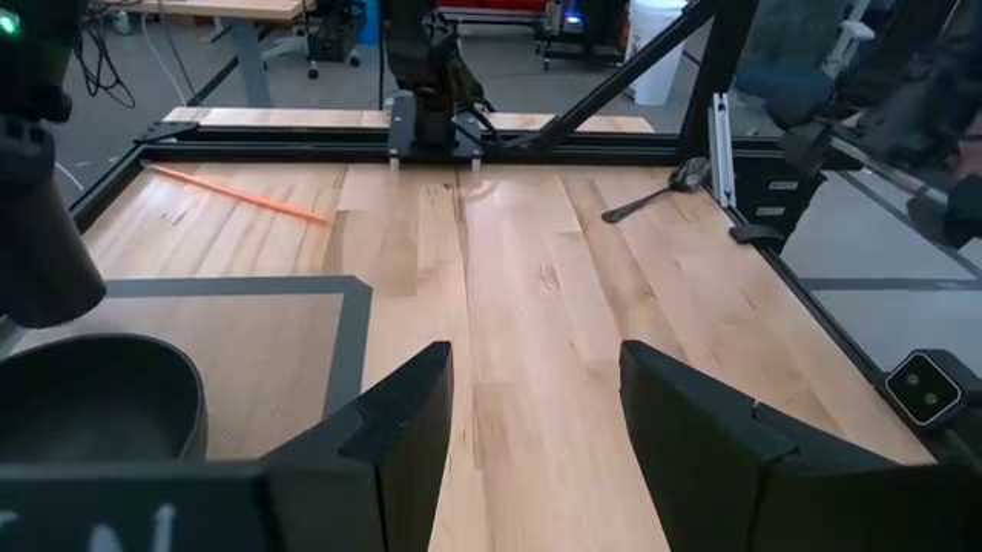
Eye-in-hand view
From the end effector fingertips to the dark round bowl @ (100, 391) it is 13.1 inches.
